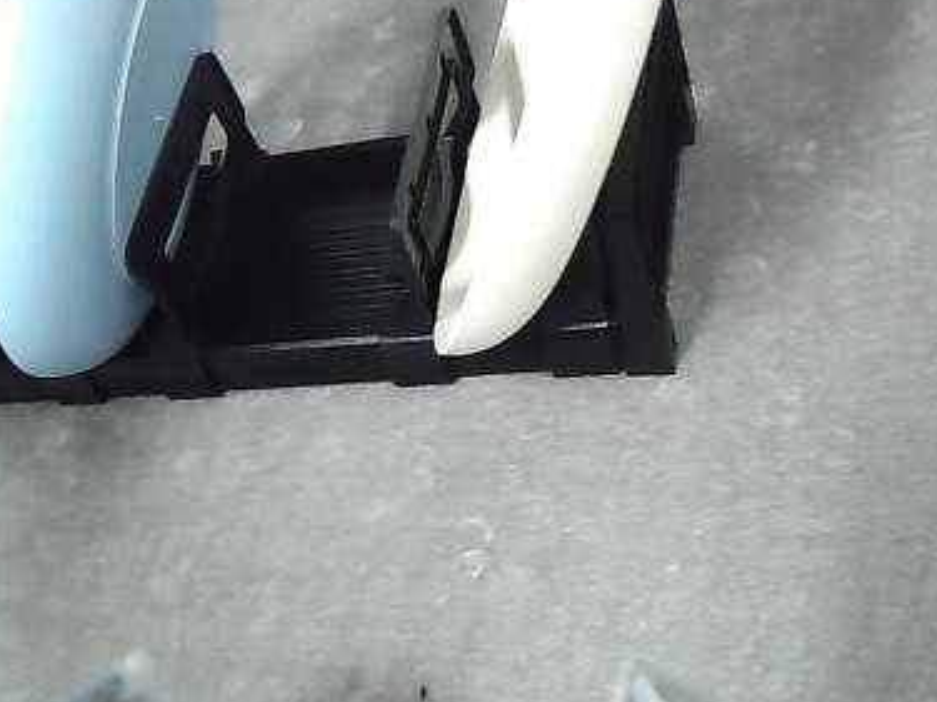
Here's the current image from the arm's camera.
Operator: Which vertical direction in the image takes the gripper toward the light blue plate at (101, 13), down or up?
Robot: up
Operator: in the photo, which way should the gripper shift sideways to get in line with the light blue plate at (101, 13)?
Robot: left
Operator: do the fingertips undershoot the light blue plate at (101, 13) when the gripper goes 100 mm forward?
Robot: yes
